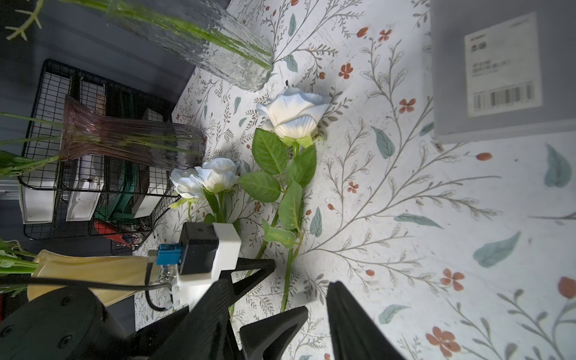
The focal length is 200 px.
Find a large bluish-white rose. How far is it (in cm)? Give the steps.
Position in the image: (295, 111)
Edge pixels: (268, 103), (317, 125)
Size in the image = √((317 − 268)² + (125 − 103)²) = 54 px
Actual size ≈ 5.8 cm
Distance from the camera = focal length × actual size ÷ size in the image = 200 × 5.8 ÷ 54 = 21.5 cm
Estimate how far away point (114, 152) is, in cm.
34.4
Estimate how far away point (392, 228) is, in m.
0.188
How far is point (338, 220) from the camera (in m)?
0.224
